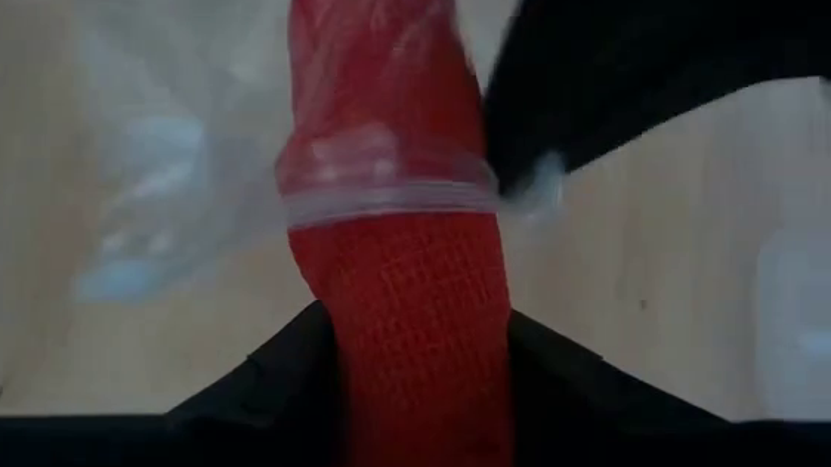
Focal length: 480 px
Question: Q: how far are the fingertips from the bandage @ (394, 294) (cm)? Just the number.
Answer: 2.4

